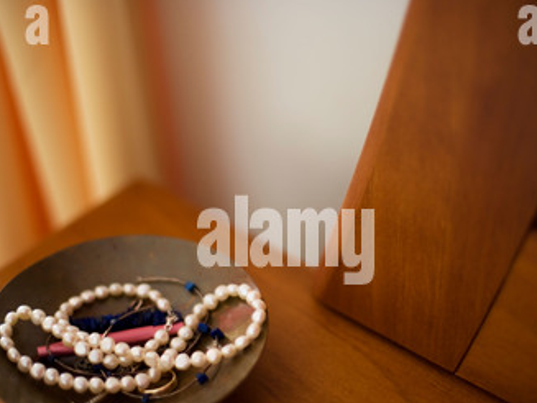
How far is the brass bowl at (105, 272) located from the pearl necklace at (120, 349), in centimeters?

Straight line: 6.1 centimeters.

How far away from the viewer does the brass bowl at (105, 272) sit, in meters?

Somewhere near 0.420 meters.

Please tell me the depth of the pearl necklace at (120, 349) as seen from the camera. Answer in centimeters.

It's roughly 37.5 centimeters from the lens.

